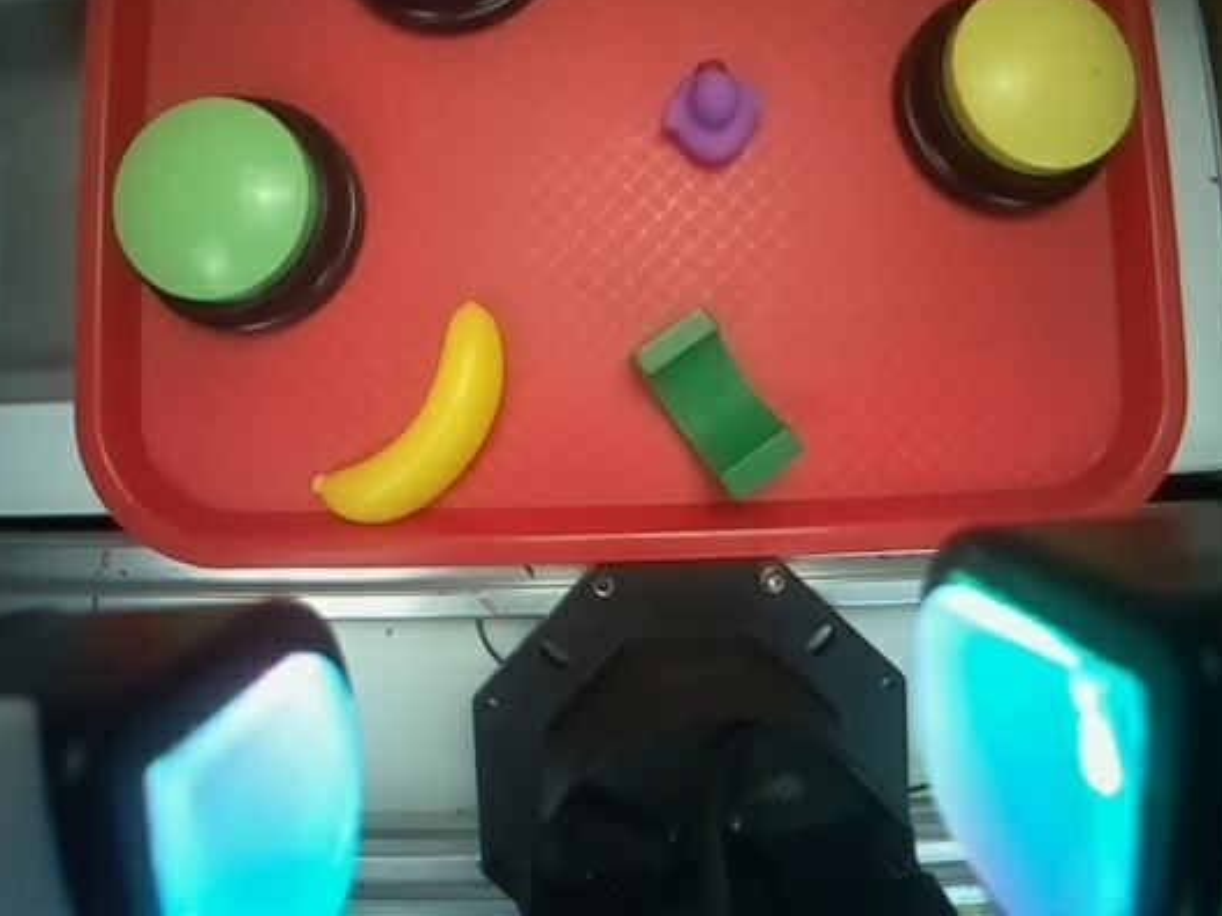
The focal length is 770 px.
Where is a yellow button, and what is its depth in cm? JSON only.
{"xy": [1037, 77], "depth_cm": 25.6}
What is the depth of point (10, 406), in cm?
28.0
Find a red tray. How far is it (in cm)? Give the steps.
Pixel: (613, 478)
Edges: (82, 185), (1167, 185)
Apparent size = 1167 - 82 = 1085 px
Physical size ≈ 40.4 cm
Distance from the camera = focal length · physical size / apparent size = 770 · 40.4 / 1085 = 28.7 cm
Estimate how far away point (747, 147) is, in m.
0.291
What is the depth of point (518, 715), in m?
0.261
